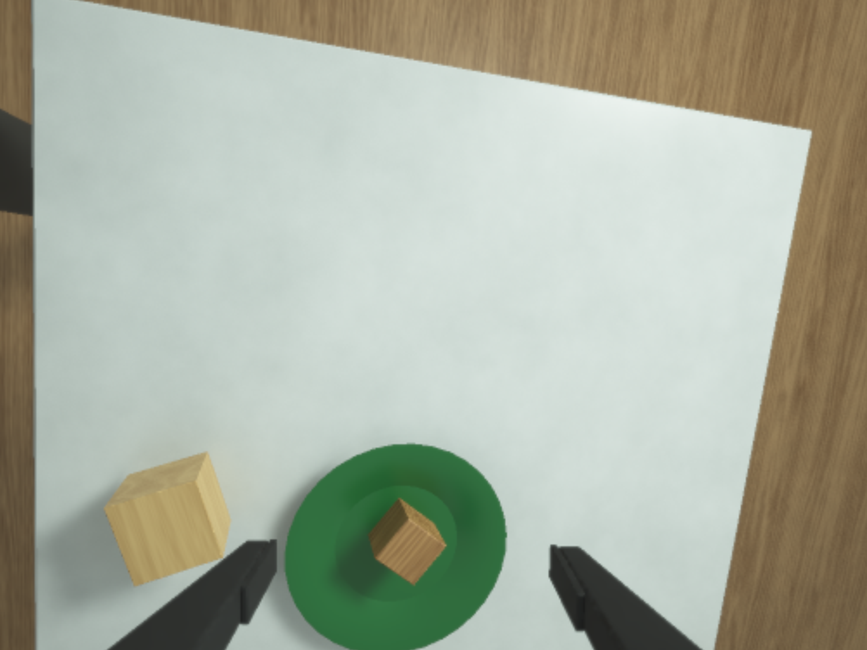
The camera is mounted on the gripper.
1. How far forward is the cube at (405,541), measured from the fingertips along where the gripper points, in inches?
The approach-axis offset between the TCP and the cube at (405,541) is 9.7 in.
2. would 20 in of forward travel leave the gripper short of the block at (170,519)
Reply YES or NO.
NO
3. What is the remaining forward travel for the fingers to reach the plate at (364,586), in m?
The forward distance from the fingertips along the gripper's axis to the plate at (364,586) is 0.281 m.
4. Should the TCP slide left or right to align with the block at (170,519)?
Aligning the TCP with the block at (170,519) requires a shift to the left.
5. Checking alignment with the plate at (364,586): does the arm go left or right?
Relative to my fingers, the plate at (364,586) is on my left.
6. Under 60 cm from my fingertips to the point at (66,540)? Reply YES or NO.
YES
